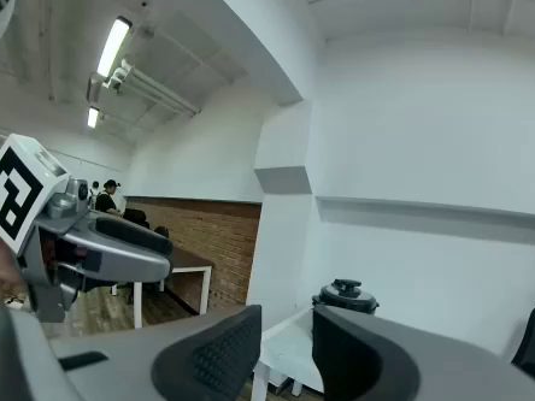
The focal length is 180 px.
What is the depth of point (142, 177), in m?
3.216
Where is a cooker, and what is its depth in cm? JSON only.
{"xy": [344, 300], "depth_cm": 63.9}
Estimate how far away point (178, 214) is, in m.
2.378
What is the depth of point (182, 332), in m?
0.064
